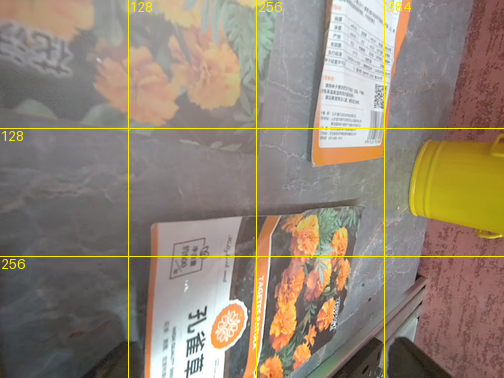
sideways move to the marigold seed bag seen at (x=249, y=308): 0.3 in to the left
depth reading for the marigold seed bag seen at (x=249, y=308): 5.8 in
